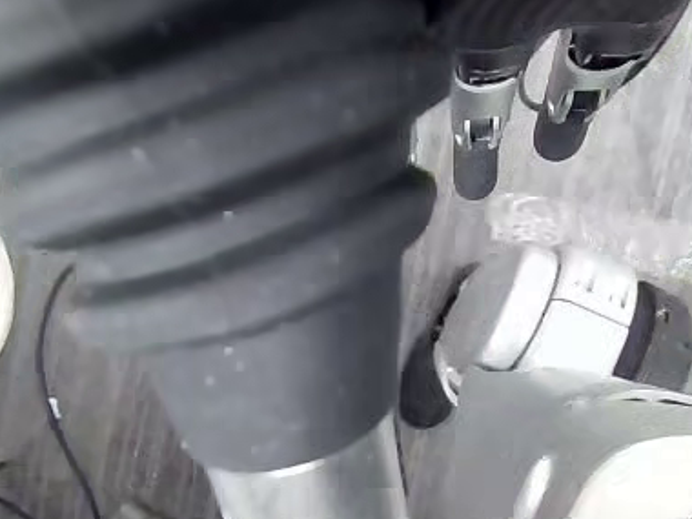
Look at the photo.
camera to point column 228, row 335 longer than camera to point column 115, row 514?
no
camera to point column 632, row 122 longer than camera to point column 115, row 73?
yes
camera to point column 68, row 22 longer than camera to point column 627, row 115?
no
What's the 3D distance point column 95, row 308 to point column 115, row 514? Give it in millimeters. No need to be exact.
734
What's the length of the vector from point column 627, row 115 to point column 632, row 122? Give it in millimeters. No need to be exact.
10
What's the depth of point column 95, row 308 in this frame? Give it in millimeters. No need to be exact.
61
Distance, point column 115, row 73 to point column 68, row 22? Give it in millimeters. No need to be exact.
5
